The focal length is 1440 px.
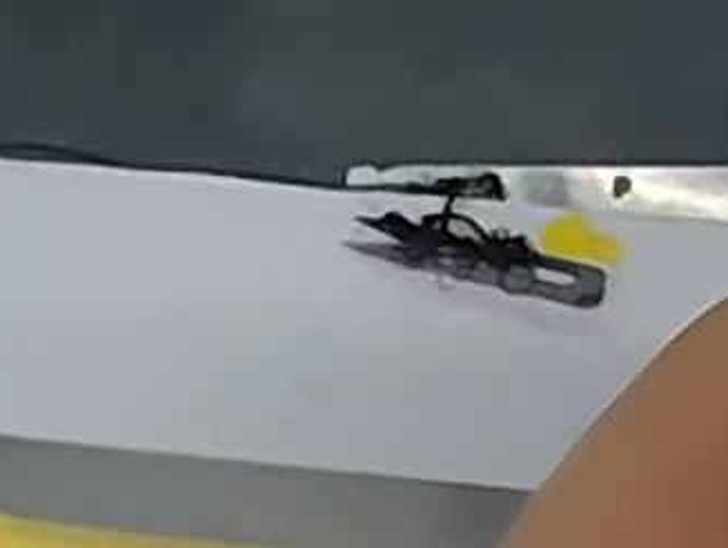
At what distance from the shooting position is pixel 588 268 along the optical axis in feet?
1.79

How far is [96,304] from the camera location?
1.855 ft

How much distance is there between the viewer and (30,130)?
241.0 centimetres

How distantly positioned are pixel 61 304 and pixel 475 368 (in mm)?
163

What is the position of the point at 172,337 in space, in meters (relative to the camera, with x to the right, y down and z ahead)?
(-0.075, 0.025, 0.563)

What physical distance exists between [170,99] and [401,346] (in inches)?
71.31

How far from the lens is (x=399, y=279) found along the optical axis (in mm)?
560

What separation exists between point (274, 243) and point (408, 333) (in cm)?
6.4

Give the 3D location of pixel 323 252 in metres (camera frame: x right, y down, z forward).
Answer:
(-0.016, -0.008, 0.570)

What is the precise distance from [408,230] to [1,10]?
1.89m

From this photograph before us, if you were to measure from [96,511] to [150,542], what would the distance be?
3.1 centimetres

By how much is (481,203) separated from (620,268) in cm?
6.4

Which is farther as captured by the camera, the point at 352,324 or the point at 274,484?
the point at 352,324

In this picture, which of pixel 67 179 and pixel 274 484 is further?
pixel 67 179

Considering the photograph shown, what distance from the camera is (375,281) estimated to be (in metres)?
0.56

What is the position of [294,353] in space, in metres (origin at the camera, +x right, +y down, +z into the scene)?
(-0.027, 0.031, 0.558)

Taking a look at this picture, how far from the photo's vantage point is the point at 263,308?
1.846 feet

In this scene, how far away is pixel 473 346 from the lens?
548 millimetres

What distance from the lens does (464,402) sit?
54.7 cm

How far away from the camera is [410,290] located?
1.830ft
